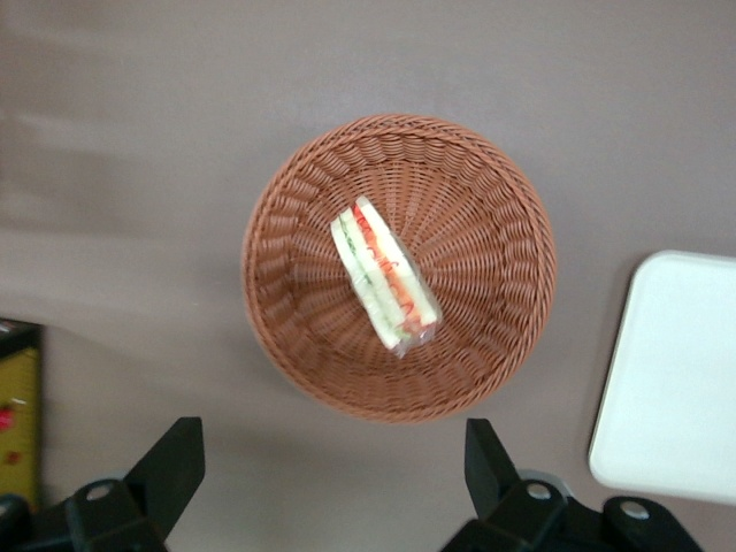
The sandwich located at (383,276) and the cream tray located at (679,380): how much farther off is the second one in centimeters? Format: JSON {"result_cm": 11.1}
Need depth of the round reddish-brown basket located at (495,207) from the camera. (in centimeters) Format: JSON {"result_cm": 43.5}
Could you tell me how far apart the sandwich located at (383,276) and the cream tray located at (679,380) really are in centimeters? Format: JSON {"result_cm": 36.0}
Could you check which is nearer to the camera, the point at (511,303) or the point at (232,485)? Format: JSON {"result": "point at (511,303)"}
